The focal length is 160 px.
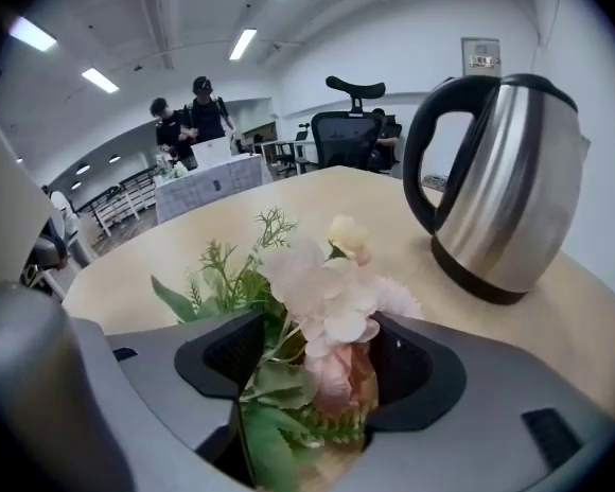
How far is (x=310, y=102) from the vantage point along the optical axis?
107.37 inches

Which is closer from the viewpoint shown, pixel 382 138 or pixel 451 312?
pixel 451 312

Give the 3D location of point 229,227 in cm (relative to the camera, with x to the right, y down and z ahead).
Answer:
(-14.5, -3.3, 28.2)

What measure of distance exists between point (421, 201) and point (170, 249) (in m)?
0.410

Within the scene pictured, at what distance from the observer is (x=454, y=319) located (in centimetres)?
10.5

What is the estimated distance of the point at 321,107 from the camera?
2.618 m

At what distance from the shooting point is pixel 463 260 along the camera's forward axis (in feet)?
0.396

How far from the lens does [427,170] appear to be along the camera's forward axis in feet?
5.753

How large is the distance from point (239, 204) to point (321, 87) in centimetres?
354.4

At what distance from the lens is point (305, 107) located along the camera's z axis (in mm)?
2922

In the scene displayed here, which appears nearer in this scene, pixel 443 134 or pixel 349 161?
pixel 349 161

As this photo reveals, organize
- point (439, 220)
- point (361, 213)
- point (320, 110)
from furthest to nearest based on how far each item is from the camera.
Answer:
point (320, 110) > point (361, 213) > point (439, 220)

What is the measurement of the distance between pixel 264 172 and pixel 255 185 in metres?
0.140

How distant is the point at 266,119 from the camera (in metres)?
4.044

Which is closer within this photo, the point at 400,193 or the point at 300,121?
the point at 400,193

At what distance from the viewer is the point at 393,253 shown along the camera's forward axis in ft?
0.596

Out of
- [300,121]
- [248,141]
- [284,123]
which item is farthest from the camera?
[248,141]

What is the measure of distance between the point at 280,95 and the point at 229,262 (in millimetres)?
5240

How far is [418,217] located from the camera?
0.184 meters

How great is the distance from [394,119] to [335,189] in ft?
7.762

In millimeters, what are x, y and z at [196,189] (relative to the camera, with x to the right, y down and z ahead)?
(-873, -431, 1081)

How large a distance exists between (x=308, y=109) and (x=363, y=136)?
10.432ft

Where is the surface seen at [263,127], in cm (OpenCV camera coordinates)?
(-145.0, -374.6, 430.6)
